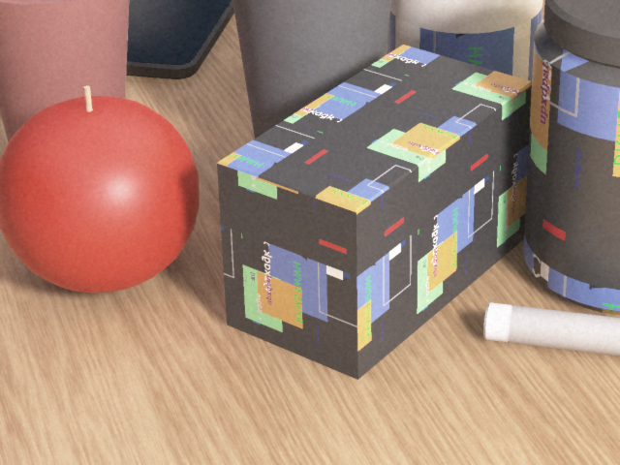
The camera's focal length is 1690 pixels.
(1) From where this photo was taken, how far away is pixel column 28, row 193?
1: 41 inches
2: 26 inches
Solution: 2
(2) From where this photo was taken, how far away is pixel column 592, row 213?
1: 43 inches
2: 26 inches
Solution: 2
(3) From where this photo was taken, how far away is the box seen at column 374, row 206?
1: 43 inches
2: 14 inches
3: 77 inches
4: 24 inches
Solution: 4
(4) From where this photo was taken, how far away is pixel column 28, row 92?
1: 100 inches
2: 44 inches
3: 30 inches
4: 67 inches
Solution: 3
